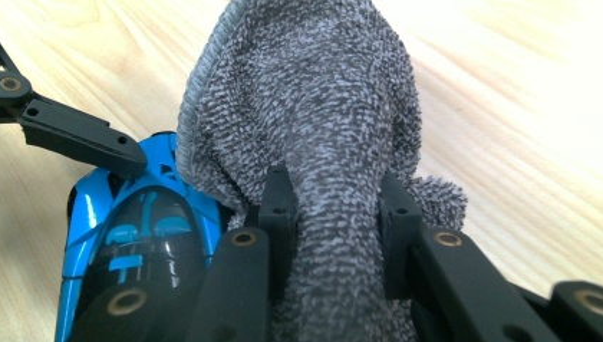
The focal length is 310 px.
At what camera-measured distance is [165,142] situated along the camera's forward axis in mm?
140

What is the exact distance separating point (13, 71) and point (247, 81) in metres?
0.080

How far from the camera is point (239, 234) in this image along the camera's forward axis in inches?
2.64

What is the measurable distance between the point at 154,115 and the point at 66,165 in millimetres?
51

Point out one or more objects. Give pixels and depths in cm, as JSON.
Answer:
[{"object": "cloth", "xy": [320, 107], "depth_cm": 8.2}, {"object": "car", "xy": [141, 229], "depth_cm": 11.8}]

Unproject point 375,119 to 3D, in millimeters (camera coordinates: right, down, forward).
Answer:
(20, -14, 83)

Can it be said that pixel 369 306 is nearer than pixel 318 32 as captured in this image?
Yes

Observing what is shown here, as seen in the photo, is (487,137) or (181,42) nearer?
(487,137)

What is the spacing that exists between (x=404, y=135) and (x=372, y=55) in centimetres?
2.8

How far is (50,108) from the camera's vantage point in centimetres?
10.4

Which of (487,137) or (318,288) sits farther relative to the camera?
(487,137)

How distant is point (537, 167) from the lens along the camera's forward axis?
0.465 feet

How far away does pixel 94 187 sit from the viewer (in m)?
0.128

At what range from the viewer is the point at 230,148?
9.5cm

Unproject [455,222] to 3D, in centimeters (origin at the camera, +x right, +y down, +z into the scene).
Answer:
(4.9, 1.6, 9.9)

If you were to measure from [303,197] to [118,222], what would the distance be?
0.285 feet

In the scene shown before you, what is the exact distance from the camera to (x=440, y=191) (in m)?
0.099

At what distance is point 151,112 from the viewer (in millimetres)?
171
